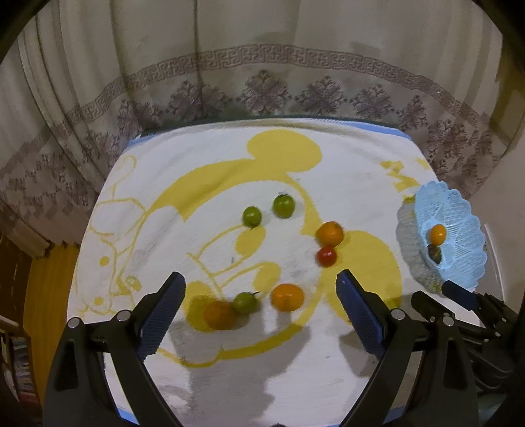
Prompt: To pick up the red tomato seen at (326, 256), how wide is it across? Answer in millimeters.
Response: ~30 millimeters

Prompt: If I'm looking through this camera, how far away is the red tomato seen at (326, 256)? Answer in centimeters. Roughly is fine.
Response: ~26 centimeters

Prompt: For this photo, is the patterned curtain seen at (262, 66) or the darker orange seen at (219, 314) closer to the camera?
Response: the darker orange

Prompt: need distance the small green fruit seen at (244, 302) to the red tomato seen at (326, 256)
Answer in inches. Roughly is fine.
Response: ~5 inches

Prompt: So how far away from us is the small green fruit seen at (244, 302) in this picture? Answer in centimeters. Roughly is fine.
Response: ~24 centimeters

